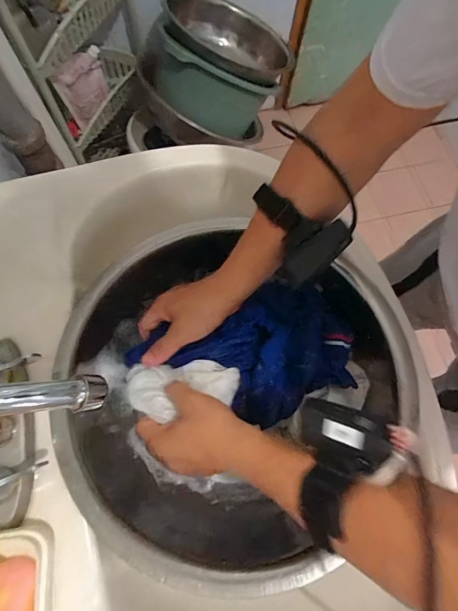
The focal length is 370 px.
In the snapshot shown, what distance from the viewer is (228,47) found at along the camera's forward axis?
1.08 meters

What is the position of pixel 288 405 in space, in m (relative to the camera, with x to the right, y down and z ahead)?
(0.066, 0.109, 0.423)

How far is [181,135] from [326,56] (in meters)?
0.69

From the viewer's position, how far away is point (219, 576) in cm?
34.9

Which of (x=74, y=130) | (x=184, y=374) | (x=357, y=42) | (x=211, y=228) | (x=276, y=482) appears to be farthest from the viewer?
(x=357, y=42)

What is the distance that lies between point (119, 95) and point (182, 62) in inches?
16.26

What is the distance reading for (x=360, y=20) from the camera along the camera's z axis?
1199mm

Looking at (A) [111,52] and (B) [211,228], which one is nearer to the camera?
(B) [211,228]

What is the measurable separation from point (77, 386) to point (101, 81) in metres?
1.16

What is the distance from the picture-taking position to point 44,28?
2.562 ft

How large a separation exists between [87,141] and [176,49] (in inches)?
16.68

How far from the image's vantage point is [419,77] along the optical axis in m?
0.25

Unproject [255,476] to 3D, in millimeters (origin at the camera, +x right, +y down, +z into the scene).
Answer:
(22, 141, 324)

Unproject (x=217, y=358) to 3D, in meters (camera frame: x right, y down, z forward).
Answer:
(-0.015, 0.060, 0.441)

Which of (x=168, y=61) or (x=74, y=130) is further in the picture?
(x=74, y=130)

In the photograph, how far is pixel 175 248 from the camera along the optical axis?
476 mm

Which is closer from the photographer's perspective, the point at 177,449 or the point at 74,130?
the point at 177,449

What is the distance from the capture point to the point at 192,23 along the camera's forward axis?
99.8cm

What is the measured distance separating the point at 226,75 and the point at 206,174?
578mm

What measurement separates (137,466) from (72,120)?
40.93 inches

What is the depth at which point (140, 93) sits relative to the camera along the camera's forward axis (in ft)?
3.94

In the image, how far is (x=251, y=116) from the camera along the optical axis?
1031 millimetres

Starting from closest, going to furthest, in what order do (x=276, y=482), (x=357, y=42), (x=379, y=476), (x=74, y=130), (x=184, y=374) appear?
(x=379, y=476) → (x=276, y=482) → (x=184, y=374) → (x=74, y=130) → (x=357, y=42)
